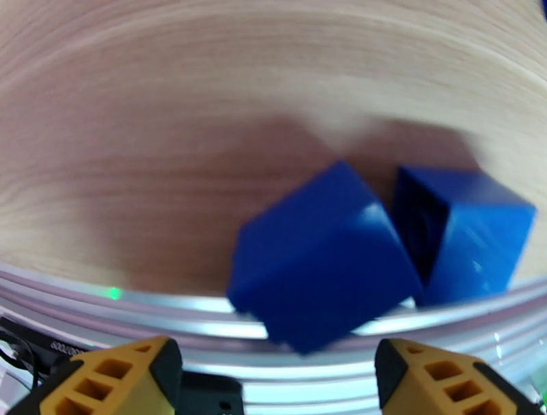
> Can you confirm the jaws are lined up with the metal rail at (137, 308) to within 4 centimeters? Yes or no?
no
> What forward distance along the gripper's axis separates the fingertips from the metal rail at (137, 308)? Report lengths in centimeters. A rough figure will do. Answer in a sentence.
The along-axis distance from the fingertips to the metal rail at (137, 308) works out to 3 centimeters.
